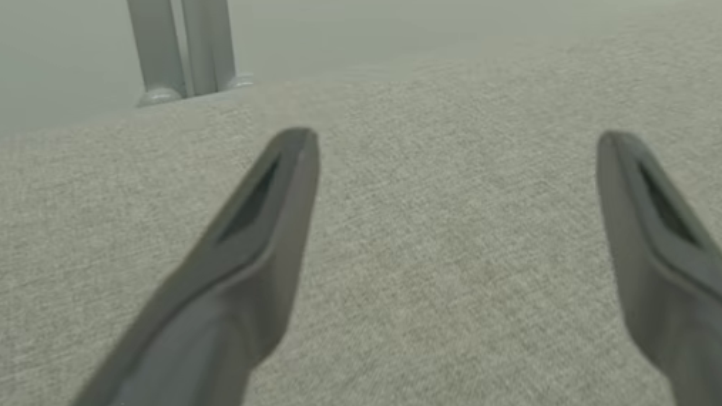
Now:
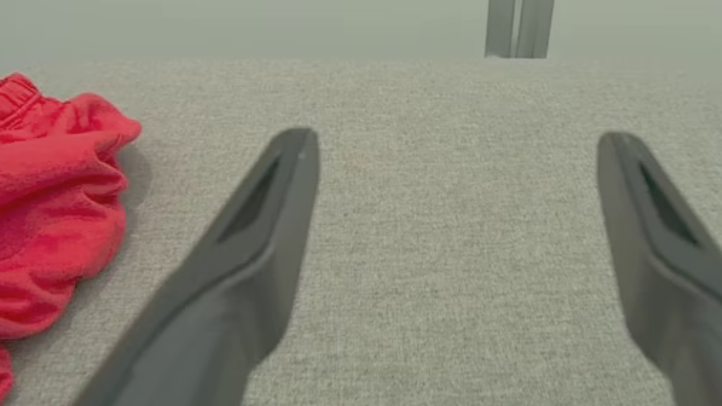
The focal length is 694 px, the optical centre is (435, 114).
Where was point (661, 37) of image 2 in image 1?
[373, 22]
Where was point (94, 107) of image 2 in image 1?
out of view
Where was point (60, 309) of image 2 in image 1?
out of view
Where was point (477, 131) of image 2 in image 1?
out of view
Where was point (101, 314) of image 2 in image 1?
out of view
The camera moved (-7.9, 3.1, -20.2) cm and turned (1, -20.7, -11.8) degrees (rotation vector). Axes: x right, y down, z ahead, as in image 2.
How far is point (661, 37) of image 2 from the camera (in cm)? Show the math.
In image 1: (373, 22)
Lens distortion: small
Corrected for the turn = (373, 22) rotated by (-1, 20.7, 11.8) degrees = (647, 47)
Parallax in x = 647 − 661 = -14 px
Pixels from centre = 647 − 435 = 212 px
Depth = (focal length × move right − pixels from centre × move ahead) / parallax = (694 × (-7.9) − 212 × (-20.2)) / (-14) = (-5482.6 − (-4282.4)) / (-14) = -1200.2 / (-14) = 85.7 cm
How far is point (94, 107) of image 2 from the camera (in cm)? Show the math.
In image 1: out of view, so can't triangulate
Depth ≈ 35.2 cm
